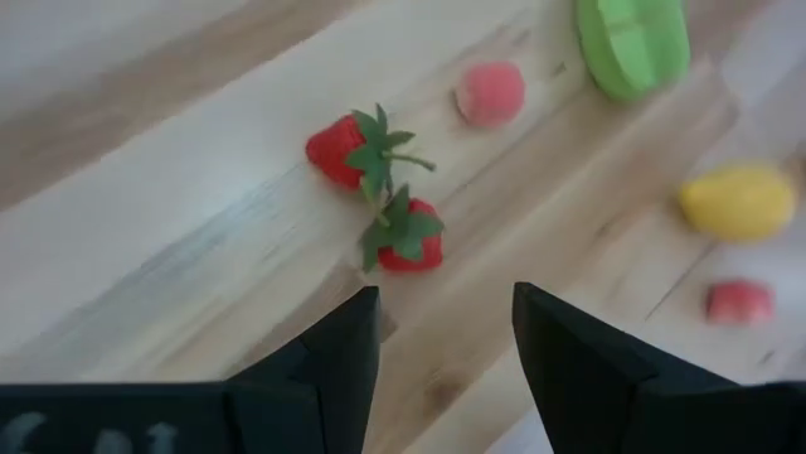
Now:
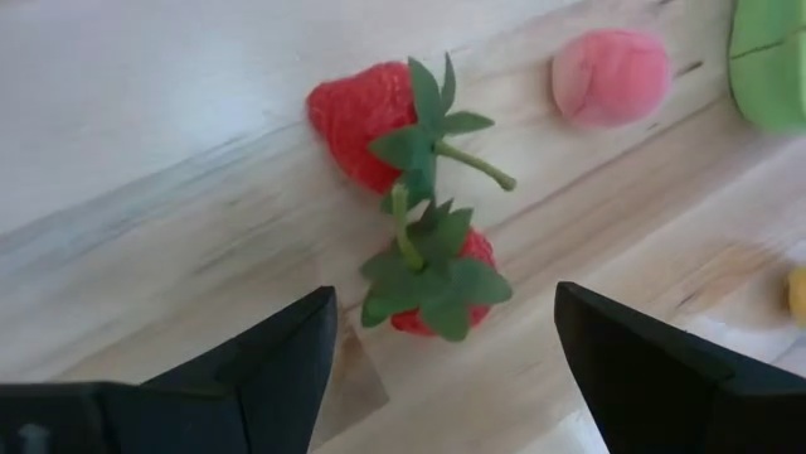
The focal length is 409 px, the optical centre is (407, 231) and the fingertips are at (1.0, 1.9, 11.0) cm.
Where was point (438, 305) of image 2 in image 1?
[403, 242]
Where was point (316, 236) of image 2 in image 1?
[328, 228]
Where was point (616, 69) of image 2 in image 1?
[487, 89]
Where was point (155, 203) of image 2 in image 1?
[228, 227]
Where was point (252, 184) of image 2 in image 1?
[283, 204]
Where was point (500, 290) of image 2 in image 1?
[438, 227]
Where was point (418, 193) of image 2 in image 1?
[378, 183]
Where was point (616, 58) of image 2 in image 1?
[485, 82]
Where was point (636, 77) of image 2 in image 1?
[501, 90]
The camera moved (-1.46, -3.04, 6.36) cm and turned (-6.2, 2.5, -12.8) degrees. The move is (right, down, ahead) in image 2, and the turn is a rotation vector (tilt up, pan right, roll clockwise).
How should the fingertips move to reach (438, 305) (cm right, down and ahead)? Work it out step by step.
Same point in image 1: (403, 242)
Lens distortion: small
Corrected for the turn = (403, 242) rotated by (6.2, -2.5, 12.8) degrees = (388, 195)
Shift in y = 195 - 305 = -110 px
Pixels from centre = 195 - 231 = -36 px
Depth = (focal length × move down - pixels from centre × move ahead) / shift = (409 × (-3.04) - (-36) × 6.36) / (-110) = (-1243.36 - (-228.96)) / (-110) = -1014.4 / (-110) = 9.2 cm
Right of the camera = (x - centre x) × depth / focal length = (438 - 407) × 9.2 / 409 = 0.7 cm
Down from the camera = (y - centre y) × depth / focal length = (305 - 231) × 9.2 / 409 = 1.7 cm
From the fingertips = (right, down, depth) - fingertips = (0.7, 1.7, 9.2) - (1.0, 1.9, 11.0) = (-0.3, -0.2, -1.8) cm
Would the fingertips close on that exact spot? yes
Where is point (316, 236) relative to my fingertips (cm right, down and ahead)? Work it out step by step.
Same point in image 1: (328, 228)
Lens distortion: small
Corrected for the turn = (328, 228) rotated by (6.2, -2.5, 12.8) degrees = (316, 164)
Shift in y = 164 - 236 = -72 px
Pixels from centre = 164 - 231 = -67 px
Depth = (focal length × move down - pixels from centre × move ahead) / shift = (409 × (-3.04) - (-67) × 6.36) / (-72) = (-1243.36 - (-426.12)) / (-72) = -817.24 / (-72) = 11.4 cm
Right of the camera = (x - centre x) × depth / focal length = (316 - 407) × 11.4 / 409 = -2.5 cm
Down from the camera = (y - centre y) × depth / focal length = (236 - 231) × 11.4 / 409 = 0.1 cm
From the fingertips = (right, down, depth) - fingertips = (-2.5, 0.1, 11.4) - (1.0, 1.9, 11.0) = (-3.5, -1.8, 0.4) cm
Would the fingertips close on that exact spot? maybe
